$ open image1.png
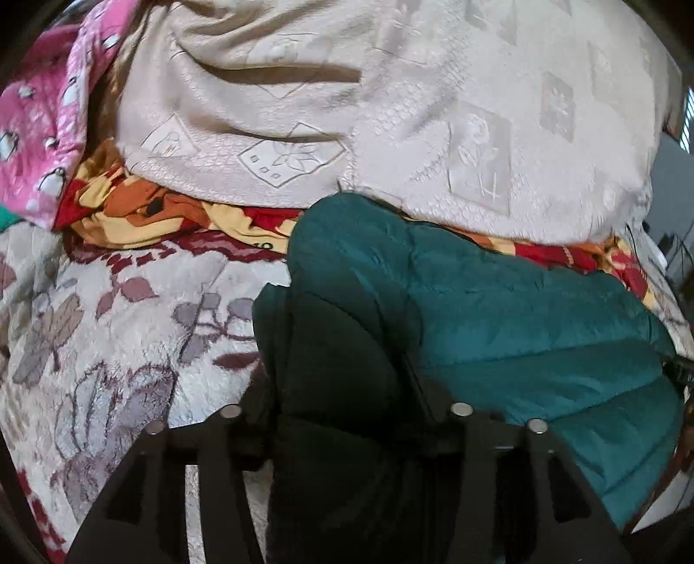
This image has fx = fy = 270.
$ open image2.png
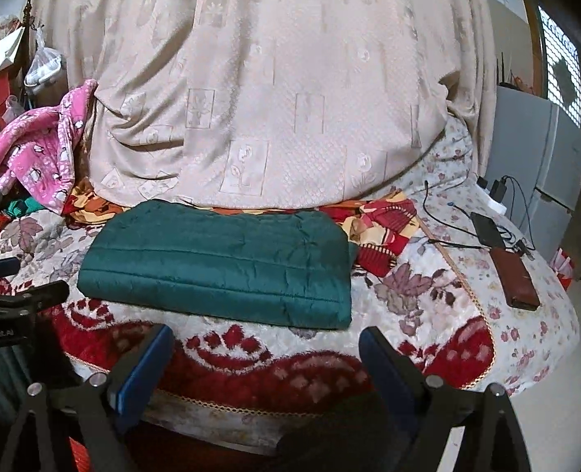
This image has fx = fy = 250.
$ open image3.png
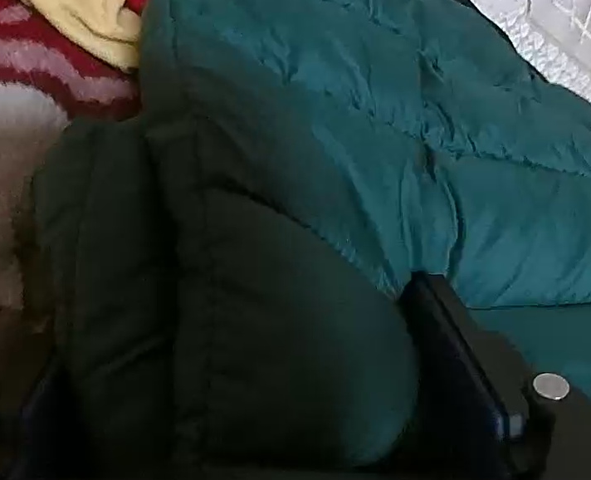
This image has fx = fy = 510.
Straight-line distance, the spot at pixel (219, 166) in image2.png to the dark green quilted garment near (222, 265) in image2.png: 43.7 cm.
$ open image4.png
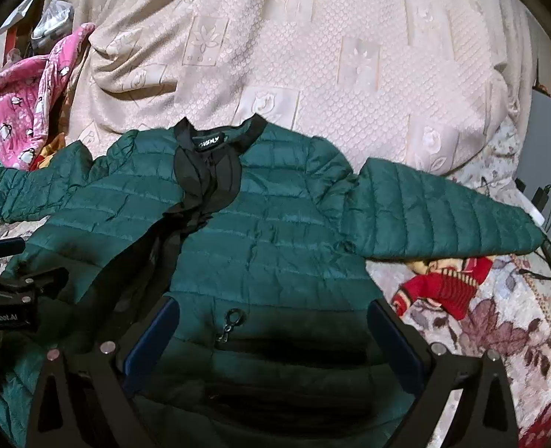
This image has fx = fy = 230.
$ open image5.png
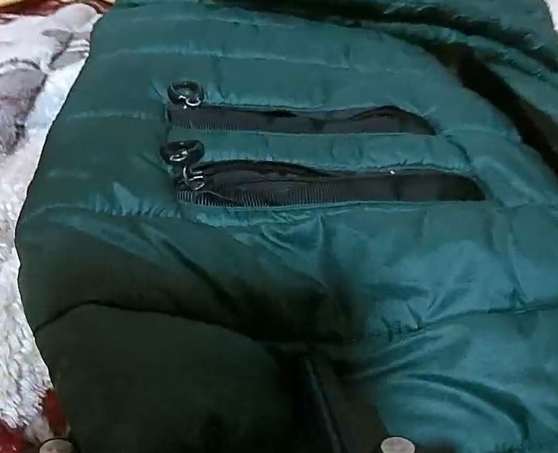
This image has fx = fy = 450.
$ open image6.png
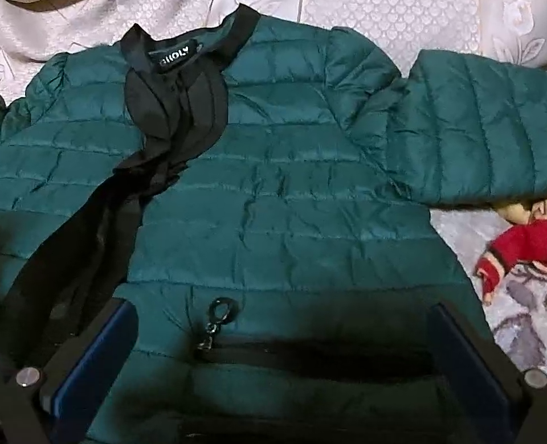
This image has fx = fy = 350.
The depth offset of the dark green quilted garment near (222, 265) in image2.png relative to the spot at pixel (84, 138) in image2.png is -32.4 cm.
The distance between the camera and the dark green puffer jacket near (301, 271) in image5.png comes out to 11.9 cm.
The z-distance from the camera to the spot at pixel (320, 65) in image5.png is 20.1 cm.
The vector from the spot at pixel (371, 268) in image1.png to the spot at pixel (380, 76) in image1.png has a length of 31.4 cm.
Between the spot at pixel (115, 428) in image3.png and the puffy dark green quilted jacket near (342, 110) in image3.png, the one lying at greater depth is the puffy dark green quilted jacket near (342, 110) in image3.png.
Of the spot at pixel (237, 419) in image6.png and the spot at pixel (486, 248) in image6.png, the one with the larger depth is the spot at pixel (486, 248) in image6.png.
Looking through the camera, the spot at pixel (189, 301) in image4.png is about 15.7 cm away.
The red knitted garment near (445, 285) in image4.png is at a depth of 21.3 cm.
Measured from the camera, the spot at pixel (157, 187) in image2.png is 66.9 cm away.
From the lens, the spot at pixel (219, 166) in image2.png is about 67.5 cm away.
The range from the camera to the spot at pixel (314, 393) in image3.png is 8.1 cm.
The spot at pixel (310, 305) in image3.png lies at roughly 8.7 cm from the camera.
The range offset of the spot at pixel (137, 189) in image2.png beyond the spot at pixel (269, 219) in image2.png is 16.8 cm.
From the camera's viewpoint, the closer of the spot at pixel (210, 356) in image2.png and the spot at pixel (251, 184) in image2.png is the spot at pixel (210, 356) in image2.png.
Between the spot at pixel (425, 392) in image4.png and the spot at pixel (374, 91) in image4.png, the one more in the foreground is the spot at pixel (425, 392) in image4.png.
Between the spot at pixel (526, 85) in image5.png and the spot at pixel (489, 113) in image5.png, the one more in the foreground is the spot at pixel (489, 113) in image5.png.
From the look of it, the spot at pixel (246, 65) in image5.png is 18.8 cm from the camera.
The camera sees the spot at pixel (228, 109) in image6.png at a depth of 32.7 cm.
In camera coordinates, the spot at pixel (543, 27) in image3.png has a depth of 28.9 cm.
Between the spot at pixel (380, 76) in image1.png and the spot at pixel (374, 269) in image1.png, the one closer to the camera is the spot at pixel (374, 269) in image1.png.
